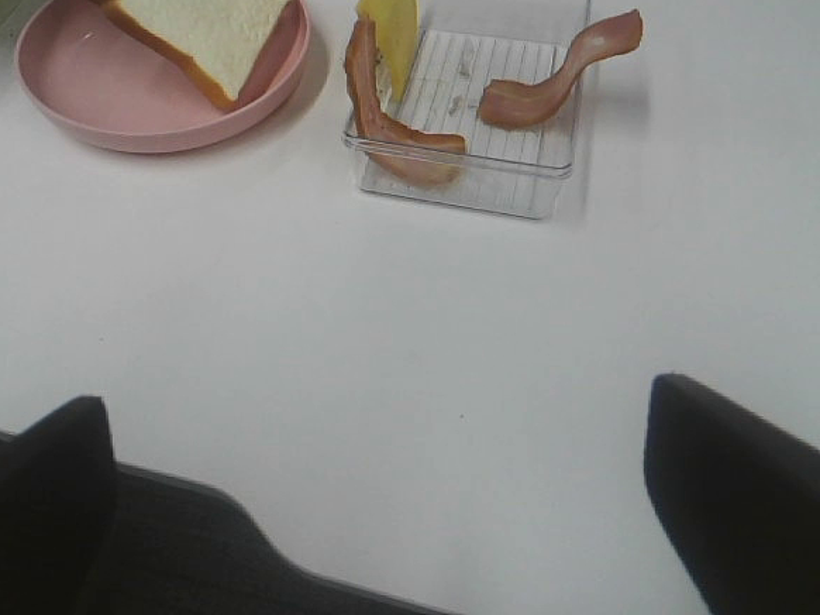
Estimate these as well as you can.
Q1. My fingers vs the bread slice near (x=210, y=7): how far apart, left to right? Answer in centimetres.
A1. Should be 9.6 centimetres to the left.

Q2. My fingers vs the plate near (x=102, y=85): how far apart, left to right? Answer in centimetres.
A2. Should be 17.9 centimetres to the left.

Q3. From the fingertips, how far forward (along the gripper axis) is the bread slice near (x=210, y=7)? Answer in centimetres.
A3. Something like 39.3 centimetres.

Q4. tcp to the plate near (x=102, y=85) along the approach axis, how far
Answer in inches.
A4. Estimated 16.0 inches.

